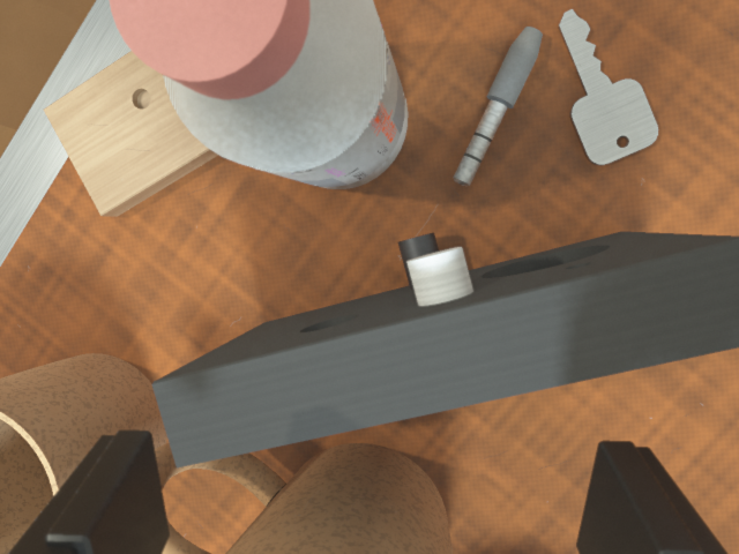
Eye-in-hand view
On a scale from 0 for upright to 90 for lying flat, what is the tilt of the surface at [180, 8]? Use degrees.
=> Approx. 90°
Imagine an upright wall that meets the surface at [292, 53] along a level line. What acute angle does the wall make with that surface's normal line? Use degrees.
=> Approx. 87°
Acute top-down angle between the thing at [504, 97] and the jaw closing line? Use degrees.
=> Approx. 66°
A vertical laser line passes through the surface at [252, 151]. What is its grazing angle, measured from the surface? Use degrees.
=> Approx. 28°
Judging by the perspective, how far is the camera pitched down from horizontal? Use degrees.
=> Approx. 80°
